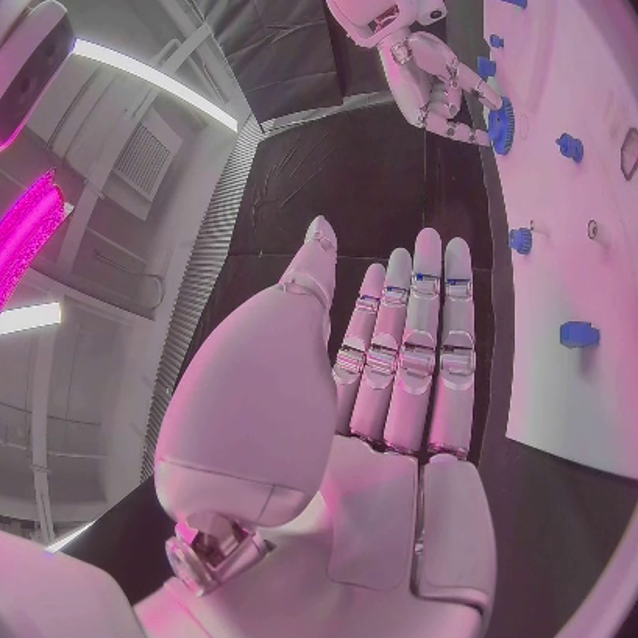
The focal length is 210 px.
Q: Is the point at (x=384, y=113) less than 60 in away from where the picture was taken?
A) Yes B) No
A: A
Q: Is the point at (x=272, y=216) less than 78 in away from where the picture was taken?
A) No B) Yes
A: B
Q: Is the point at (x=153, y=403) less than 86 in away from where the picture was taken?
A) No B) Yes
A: B
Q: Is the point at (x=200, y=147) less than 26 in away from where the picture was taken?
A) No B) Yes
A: A
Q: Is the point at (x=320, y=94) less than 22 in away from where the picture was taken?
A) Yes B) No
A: B
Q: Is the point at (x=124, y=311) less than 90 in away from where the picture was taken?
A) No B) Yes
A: B
